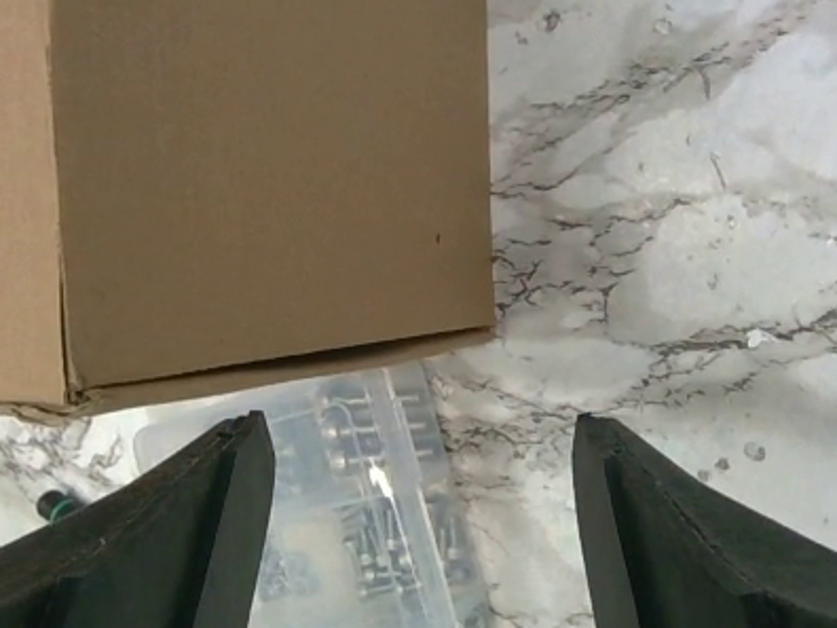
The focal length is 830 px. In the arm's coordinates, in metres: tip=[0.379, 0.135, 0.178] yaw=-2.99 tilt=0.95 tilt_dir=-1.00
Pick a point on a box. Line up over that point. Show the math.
Box: pixel (182, 43)
Going straight down, the gripper lands at: (667, 368)
Gap right in the picture ~ -0.068 m
Gap up in the picture ~ 0.083 m
Picture right, in the arm's axes = (cos(yaw), sin(yaw)) = (cos(-2.99), sin(-2.99)) = (-0.989, -0.151)
Picture up, in the arm's axes = (-sin(yaw), cos(yaw)) = (0.151, -0.989)
Move = gap right * picture right + gap up * picture up = -0.068 * (-0.989, -0.151) + 0.083 * (0.151, -0.989) = (0.080, -0.072) m
Goal = tip + move = (0.379, 0.135) + (0.080, -0.072) = (0.459, 0.063) m
Distance to move = sqrt(0.080**2 + (-0.072)**2) = 0.108 m
Lined up before moving (within 0.02 m)? 0.108 >= 0.02, so no
